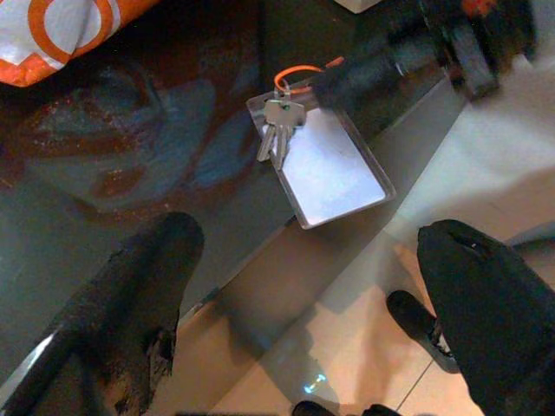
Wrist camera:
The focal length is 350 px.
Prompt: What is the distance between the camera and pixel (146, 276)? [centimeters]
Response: 7.0 centimeters

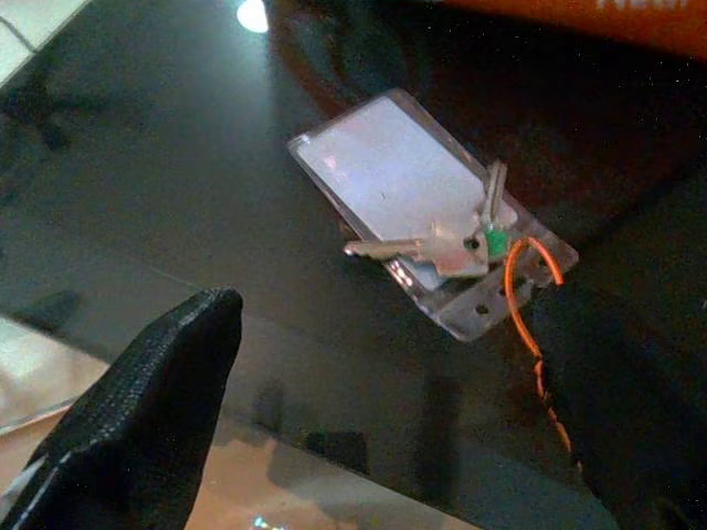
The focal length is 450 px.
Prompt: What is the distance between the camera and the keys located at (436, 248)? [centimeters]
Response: 16.8 centimeters

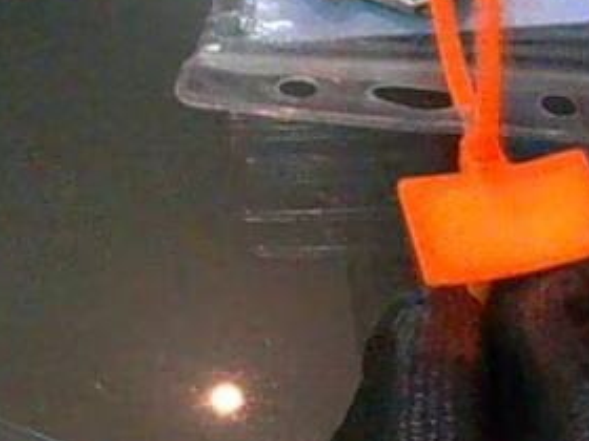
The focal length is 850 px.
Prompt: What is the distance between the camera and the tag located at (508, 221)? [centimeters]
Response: 9.2 centimeters

